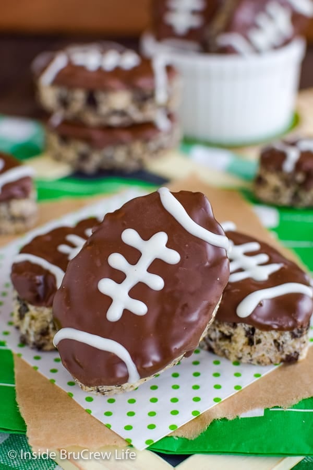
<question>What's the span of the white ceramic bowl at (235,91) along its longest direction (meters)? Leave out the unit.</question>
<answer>0.09</answer>
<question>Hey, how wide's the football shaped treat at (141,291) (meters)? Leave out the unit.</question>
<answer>0.05</answer>
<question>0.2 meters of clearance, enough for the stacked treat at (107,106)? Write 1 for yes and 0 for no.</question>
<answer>1</answer>
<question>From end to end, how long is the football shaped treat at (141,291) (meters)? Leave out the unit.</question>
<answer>0.08</answer>
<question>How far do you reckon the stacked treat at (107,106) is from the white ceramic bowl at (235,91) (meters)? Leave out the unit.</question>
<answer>0.09</answer>
